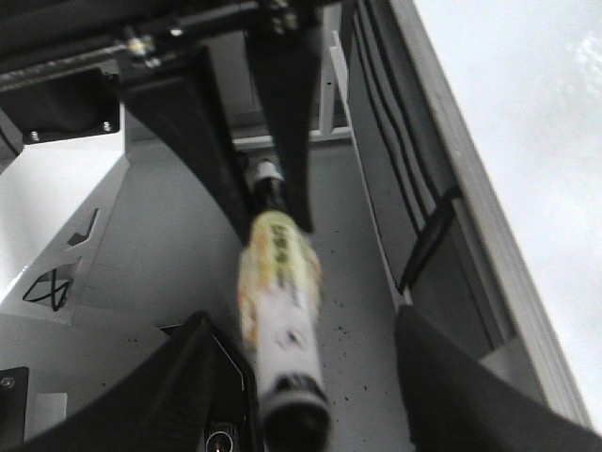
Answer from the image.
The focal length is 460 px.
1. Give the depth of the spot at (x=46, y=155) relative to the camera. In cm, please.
46.2 cm
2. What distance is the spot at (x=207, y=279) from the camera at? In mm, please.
1210 mm
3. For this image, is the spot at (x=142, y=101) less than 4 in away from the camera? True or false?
false
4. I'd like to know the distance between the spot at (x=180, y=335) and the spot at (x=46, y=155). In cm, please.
44.3 cm
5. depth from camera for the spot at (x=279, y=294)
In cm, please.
11.8 cm
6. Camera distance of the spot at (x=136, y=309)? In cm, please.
117.6 cm
